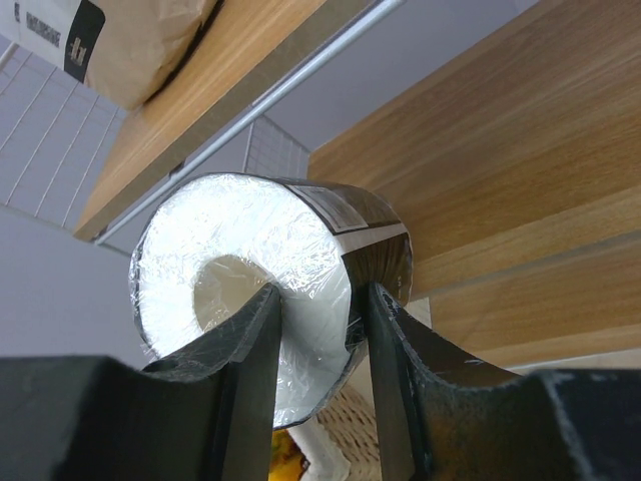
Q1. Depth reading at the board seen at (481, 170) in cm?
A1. 25.1

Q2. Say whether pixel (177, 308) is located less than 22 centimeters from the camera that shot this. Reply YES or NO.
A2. YES

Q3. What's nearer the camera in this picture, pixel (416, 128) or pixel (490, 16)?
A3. pixel (416, 128)

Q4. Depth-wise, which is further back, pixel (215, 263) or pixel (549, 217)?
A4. pixel (549, 217)

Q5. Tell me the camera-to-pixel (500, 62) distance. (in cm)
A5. 27.5

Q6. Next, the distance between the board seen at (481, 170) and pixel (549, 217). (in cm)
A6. 5.8

